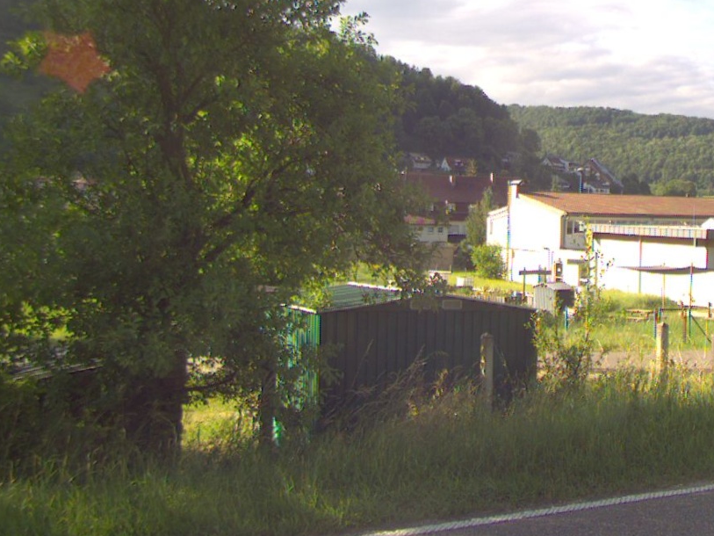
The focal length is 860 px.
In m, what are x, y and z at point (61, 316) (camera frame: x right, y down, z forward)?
(-2.18, 0.35, 6.83)

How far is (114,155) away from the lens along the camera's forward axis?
23.6 feet

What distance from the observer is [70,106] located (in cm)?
619

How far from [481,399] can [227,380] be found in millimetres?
2323

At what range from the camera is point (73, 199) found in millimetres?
7201

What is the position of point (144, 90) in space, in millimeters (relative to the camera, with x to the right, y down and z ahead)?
(-1618, -1324, 6977)

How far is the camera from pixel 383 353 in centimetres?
883

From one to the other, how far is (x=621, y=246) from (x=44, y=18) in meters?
61.6

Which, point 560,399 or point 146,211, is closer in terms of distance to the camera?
point 146,211

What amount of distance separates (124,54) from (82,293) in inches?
65.7

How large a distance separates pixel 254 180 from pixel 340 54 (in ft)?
4.10

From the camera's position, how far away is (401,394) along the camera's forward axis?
732 cm

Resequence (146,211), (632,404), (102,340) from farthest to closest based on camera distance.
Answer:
(632,404) → (146,211) → (102,340)

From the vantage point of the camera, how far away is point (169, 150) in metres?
6.69

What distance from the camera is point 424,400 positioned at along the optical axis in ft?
26.2

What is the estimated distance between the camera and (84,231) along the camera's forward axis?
232 inches

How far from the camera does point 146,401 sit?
722cm

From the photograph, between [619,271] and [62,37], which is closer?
[62,37]

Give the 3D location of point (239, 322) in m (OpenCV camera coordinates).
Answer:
(-0.89, 0.41, 6.95)

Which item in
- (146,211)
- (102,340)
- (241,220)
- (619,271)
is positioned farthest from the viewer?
(619,271)

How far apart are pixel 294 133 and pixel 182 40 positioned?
1430 mm

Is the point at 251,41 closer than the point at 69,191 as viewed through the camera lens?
Yes

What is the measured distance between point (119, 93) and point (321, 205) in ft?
6.09
